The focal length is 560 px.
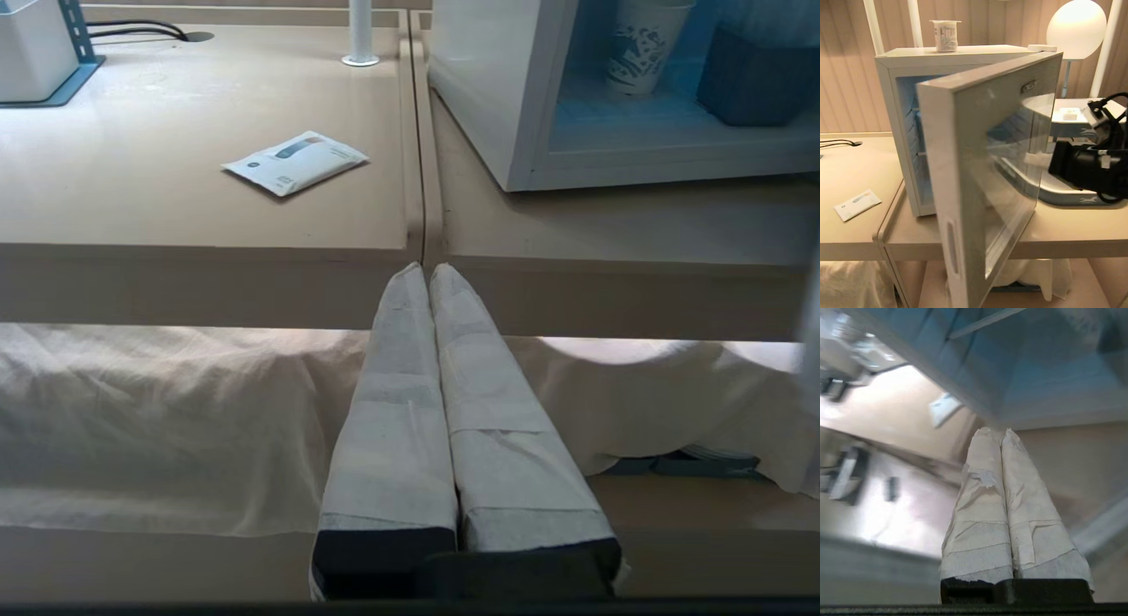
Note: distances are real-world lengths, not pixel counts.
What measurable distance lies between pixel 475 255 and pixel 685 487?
0.635 m

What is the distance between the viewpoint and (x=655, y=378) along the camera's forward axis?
0.764m

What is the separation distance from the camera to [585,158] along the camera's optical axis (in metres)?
0.522

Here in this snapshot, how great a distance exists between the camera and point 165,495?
79.7 cm

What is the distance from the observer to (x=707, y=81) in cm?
58.3

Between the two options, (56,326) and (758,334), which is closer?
(758,334)

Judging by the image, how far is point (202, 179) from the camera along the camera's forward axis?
1.794 ft

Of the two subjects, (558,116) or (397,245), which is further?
(558,116)

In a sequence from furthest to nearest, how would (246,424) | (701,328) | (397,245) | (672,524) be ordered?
(672,524), (246,424), (701,328), (397,245)

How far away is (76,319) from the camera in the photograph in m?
0.513

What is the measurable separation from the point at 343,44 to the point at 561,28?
547mm

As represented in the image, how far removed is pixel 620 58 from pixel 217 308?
488 mm

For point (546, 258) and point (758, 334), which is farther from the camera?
point (758, 334)

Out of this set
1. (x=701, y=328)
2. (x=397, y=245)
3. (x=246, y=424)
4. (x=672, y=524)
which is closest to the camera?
(x=397, y=245)

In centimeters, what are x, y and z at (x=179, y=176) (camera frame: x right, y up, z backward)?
(-23.2, 13.1, -54.8)

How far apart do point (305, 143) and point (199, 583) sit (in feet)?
2.423

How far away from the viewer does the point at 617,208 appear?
54.3 centimetres

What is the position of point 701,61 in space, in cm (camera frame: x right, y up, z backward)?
(30.1, 25.6, -60.1)

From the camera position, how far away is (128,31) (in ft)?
2.912

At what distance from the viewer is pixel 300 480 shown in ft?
2.555

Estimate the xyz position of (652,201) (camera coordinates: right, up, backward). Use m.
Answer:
(0.233, 0.104, -0.556)

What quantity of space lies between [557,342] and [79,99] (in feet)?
2.276

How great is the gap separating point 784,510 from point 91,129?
1.089 metres
